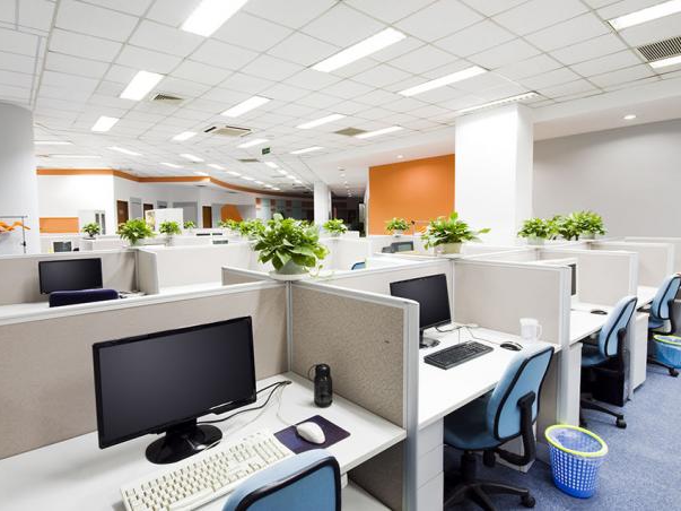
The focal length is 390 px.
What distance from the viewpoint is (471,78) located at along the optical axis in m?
4.26

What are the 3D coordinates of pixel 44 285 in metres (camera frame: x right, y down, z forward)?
(-2.38, 0.24, 3.01)

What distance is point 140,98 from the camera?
460 centimetres

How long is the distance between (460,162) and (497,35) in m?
2.72

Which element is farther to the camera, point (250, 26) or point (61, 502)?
point (250, 26)

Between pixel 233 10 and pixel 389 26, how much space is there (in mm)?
1180

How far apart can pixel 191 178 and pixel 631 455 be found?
12971 mm

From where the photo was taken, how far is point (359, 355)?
1378 millimetres

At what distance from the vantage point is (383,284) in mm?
2172

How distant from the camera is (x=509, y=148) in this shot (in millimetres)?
5326

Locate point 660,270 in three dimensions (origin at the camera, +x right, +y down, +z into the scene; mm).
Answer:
(2988, 142, 3788)

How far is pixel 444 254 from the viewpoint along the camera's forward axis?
250 centimetres

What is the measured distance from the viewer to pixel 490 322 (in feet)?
7.84

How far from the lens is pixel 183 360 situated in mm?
1156

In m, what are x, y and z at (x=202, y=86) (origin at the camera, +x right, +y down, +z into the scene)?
(-1.52, -1.86, 4.21)

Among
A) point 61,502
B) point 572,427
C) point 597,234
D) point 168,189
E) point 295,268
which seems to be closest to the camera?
point 61,502

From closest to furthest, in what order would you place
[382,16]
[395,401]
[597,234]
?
[395,401], [382,16], [597,234]

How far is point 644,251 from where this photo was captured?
153 inches

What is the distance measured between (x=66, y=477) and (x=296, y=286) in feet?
3.18

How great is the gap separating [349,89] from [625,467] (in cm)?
407

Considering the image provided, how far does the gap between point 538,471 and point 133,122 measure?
6.31 meters

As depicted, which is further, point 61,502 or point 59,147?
point 59,147

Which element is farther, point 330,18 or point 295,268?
point 330,18
